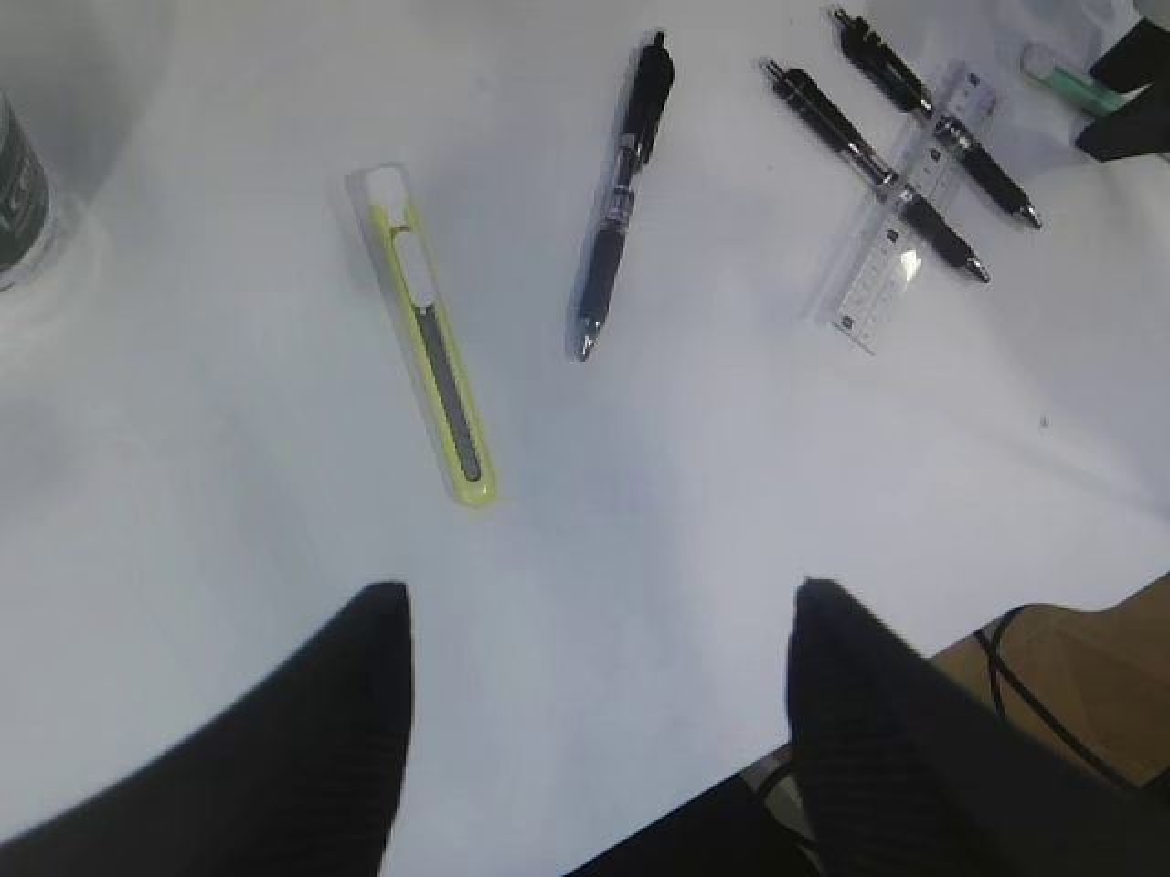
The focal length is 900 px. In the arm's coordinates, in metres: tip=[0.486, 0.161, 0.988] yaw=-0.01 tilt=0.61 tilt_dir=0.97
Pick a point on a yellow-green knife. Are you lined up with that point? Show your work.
Yellow-green knife: at (430, 357)
Spot straight below the gripper: (373, 568)
Offset right in the picture ≈ 0.017 m
Offset up in the picture ≈ 0.076 m
Picture right, in the arm's axes = (cos(yaw), sin(yaw)) = (cos(-0.01), sin(-0.01)) = (1.000, -0.010)
Picture up, in the arm's axes = (-sin(yaw), cos(yaw)) = (0.010, 1.000)
Move = offset right · picture right + offset up · picture up = 0.017 · (1.000, -0.010) + 0.076 · (0.010, 1.000) = (0.018, 0.076) m
Target = tip + move = (0.486, 0.161) + (0.018, 0.076) = (0.504, 0.237) m
Distance to move = √(0.018² + 0.076²) = 0.078 m
Lined up (within 0.02 m)? 0.078 ≥ 0.02, so no
